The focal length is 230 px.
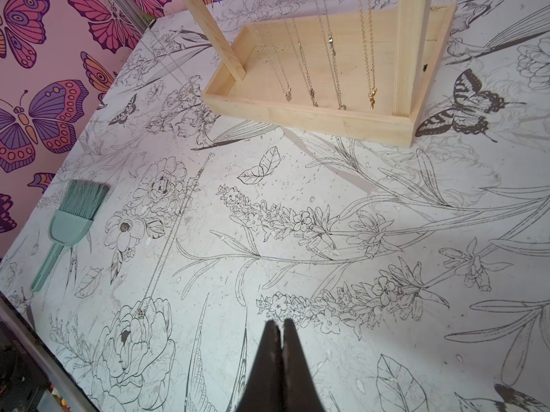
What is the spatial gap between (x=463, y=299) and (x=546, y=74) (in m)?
0.219

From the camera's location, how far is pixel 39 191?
58.3cm

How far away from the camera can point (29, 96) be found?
0.537m

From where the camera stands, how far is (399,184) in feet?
0.766

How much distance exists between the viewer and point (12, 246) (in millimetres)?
497

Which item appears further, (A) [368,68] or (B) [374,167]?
(A) [368,68]

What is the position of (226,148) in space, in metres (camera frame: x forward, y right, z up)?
(0.352, -0.074, 0.081)

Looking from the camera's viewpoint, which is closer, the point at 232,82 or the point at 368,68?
the point at 368,68

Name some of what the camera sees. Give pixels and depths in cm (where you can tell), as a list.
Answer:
- loose silver chain (169, 247)
- base board (311, 118): 27.5 cm
- teal brush (73, 221): 42.8 cm

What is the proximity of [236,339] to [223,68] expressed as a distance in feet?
1.178

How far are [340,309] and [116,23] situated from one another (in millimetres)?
885

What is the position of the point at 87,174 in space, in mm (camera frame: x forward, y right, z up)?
(486, -389, 60)

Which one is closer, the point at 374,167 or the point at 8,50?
the point at 374,167

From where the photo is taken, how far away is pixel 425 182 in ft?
0.738

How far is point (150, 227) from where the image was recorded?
13.95 inches

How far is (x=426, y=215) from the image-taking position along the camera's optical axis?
215 mm

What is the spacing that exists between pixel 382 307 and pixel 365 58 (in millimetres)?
286

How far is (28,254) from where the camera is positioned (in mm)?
460
